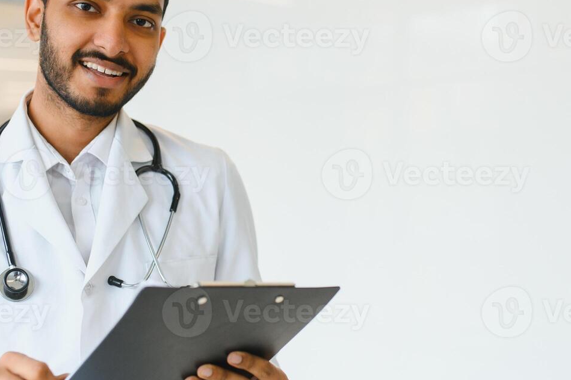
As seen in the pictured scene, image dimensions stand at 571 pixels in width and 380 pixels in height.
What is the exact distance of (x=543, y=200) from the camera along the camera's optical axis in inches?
78.9

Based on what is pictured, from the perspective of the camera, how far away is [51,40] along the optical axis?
4.12 feet

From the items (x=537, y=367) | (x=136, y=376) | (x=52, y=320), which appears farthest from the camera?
(x=537, y=367)

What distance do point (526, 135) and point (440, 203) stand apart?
308 millimetres

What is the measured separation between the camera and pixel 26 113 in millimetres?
1320

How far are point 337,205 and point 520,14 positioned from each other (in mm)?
786

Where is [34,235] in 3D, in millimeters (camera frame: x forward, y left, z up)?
(1229, 415, -76)

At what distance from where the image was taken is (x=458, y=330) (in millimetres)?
2155

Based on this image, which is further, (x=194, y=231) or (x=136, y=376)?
(x=194, y=231)

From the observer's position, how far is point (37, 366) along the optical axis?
925 mm

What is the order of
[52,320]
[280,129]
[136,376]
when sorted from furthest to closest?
[280,129] > [52,320] > [136,376]

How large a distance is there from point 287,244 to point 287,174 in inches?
9.4

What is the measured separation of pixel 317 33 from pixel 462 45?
531mm

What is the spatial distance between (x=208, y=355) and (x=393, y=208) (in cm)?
139

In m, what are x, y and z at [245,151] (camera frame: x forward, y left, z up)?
(2.74, 0.15, 0.14)

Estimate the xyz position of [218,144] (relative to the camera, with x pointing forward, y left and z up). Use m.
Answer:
(2.86, 0.25, 0.17)

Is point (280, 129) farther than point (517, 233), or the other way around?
point (280, 129)

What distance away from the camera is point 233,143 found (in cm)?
279

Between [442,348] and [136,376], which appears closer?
[136,376]

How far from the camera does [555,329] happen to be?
198 cm

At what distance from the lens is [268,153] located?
8.74ft

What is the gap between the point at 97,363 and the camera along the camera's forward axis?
0.86 meters

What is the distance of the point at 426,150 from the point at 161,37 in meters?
1.07
